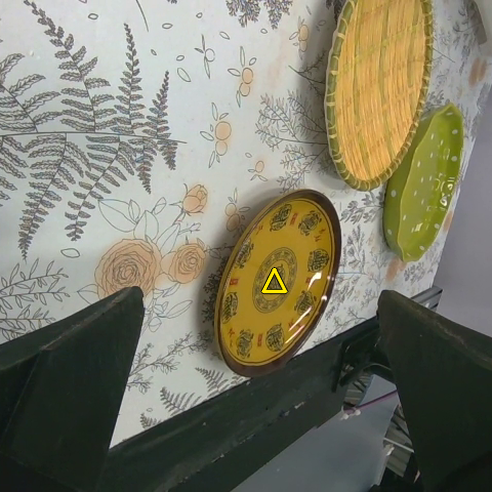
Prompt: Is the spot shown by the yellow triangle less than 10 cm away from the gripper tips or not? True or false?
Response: false

